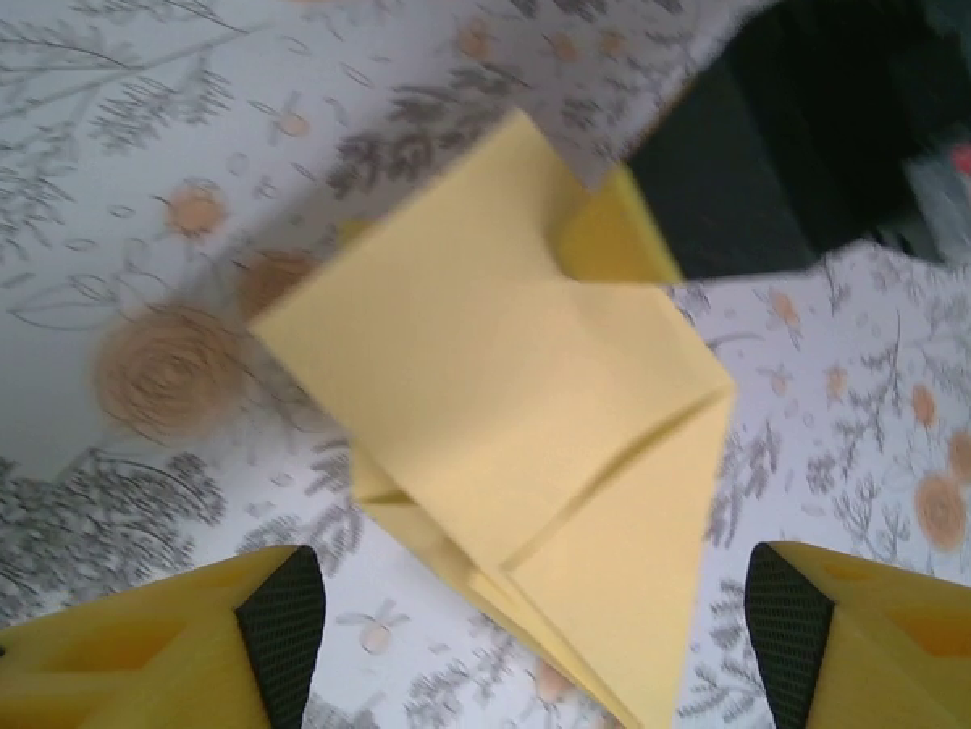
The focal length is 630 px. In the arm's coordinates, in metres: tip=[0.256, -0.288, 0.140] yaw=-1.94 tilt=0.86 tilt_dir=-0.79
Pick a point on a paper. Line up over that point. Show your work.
Paper: at (501, 390)
Where the gripper would land: (366, 559)
Error right in the picture ≈ 0.025 m
Error up in the picture ≈ 0.047 m
Picture right, in the arm's axes = (cos(yaw), sin(yaw)) = (cos(-1.94), sin(-1.94)) = (-0.361, -0.933)
Picture up, in the arm's axes = (-sin(yaw), cos(yaw)) = (0.933, -0.361)
Move = error right × picture right + error up × picture up = 0.025 × (-0.361, -0.933) + 0.047 × (0.933, -0.361) = (0.035, -0.040) m
Target = tip + move = (0.256, -0.288) + (0.035, -0.040) = (0.291, -0.328) m
Distance to move = √(0.035² + (-0.040)²) = 0.053 m
Lined up to begin with (within 0.02 m)? 0.053 ≥ 0.02, so no
